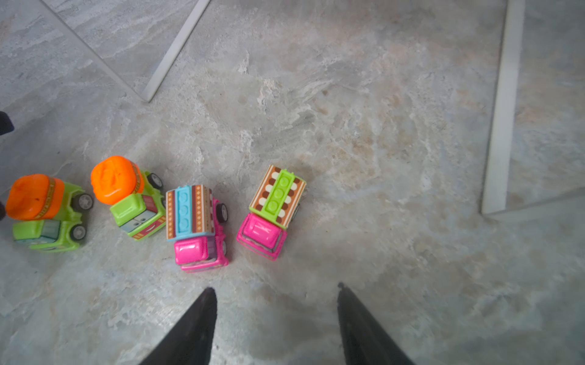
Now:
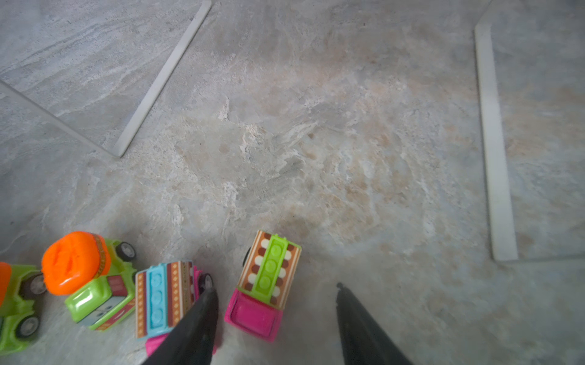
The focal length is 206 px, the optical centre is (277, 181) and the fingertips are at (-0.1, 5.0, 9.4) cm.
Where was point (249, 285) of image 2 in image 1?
[260, 206]
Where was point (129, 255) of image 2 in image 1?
[158, 184]
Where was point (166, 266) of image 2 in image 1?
[191, 187]
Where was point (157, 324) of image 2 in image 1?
[183, 230]
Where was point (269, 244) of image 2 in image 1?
[278, 176]
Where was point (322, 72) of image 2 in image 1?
[342, 30]
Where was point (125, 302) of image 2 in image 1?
[156, 218]
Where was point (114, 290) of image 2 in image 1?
[148, 205]
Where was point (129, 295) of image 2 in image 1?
[159, 213]
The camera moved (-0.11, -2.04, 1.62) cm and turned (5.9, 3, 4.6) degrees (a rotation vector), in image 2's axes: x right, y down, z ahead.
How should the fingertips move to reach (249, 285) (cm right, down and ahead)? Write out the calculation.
In image 1: (260, 206)
Lens distortion: small
With the camera's turn undone = (260, 206) rotated by (-5.9, -3, -4.6) degrees = (252, 230)
Parallax in y = 230 - 285 = -55 px
Pixels from centre = 230 - 181 = 49 px
Depth = (focal length * move down - pixels from centre * move ahead) / parallax = (206 * (-2.04) - 49 * 1.62) / (-55) = (-420.24 - 79.38) / (-55) = -499.62 / (-55) = 9.1 cm
Right of the camera ≈ -1.2 cm
Down from the camera ≈ 4.3 cm
From the fingertips = (right, down, depth) - fingertips = (-1.2, 4.3, 9.1) - (-0.1, 5.0, 9.4) = (-1.1, -0.7, -0.3) cm
Is that point where the fingertips would close? yes
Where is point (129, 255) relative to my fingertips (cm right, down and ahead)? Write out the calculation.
In image 1: (158, 184)
Lens distortion: small, but non-square pixels can throw off triangulation
Depth ≈ 13.8 cm
Right of the camera ≈ -9.8 cm
Down from the camera ≈ 4.6 cm
From the fingertips = (right, down, depth) - fingertips = (-9.8, 4.6, 13.8) - (-0.1, 5.0, 9.4) = (-9.7, -0.4, 4.4) cm
Is that point where the fingertips would close? no
